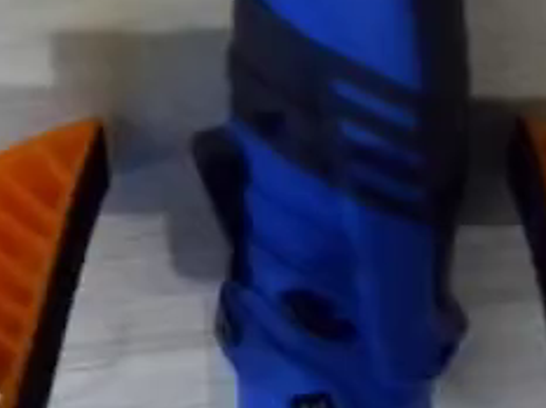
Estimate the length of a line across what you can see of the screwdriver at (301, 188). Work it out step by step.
Actual size: about 5.2 cm
Endpoints: (207, 190), (463, 187)
Apparent size = sqrt((463 - 207)^2 + (190 - 187)^2) = 256 px
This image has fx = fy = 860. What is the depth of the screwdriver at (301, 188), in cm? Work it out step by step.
Distance = focal length * actual size / apparent size = 860 * 5.2 / 256 = 17.5 cm
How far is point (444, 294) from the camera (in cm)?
18.5
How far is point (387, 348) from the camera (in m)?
0.179
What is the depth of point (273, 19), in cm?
15.4
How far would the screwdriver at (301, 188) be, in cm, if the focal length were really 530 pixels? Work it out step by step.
Distance = focal length * actual size / apparent size = 530 * 5.2 / 256 = 10.8 cm
